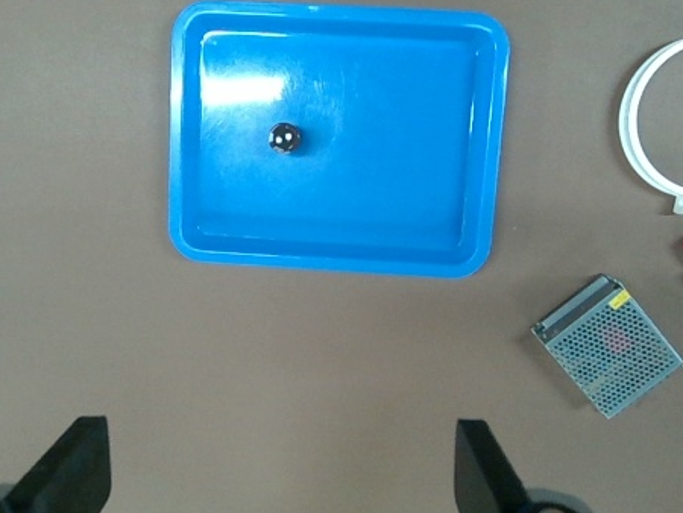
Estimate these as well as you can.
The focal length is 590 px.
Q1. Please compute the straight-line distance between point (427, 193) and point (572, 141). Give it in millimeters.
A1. Roughly 160 millimeters.

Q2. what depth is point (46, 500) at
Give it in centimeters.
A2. Roughly 11.8 centimeters.

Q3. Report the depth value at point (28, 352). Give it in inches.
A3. Roughly 26.2 inches.

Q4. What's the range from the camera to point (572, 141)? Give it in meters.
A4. Roughly 0.617 meters.

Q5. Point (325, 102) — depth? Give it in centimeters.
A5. Roughly 60.7 centimeters.

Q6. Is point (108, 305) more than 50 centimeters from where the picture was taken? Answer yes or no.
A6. Yes.

